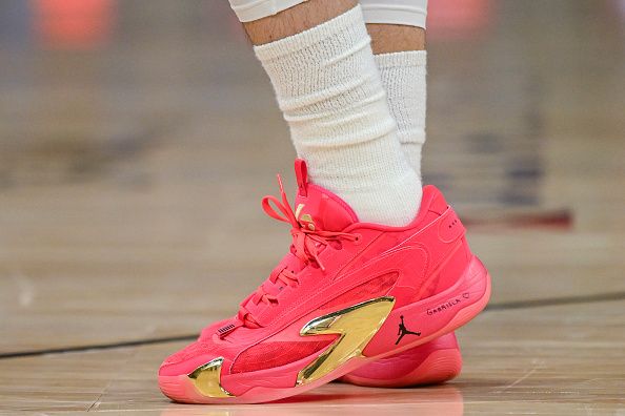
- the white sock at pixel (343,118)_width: 9 cm.
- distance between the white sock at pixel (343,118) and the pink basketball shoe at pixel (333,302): 17 cm.
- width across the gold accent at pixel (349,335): 5 cm.
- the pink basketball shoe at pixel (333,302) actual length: 31 cm.
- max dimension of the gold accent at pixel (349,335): 12 cm.
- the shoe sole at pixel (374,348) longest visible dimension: 32 cm.
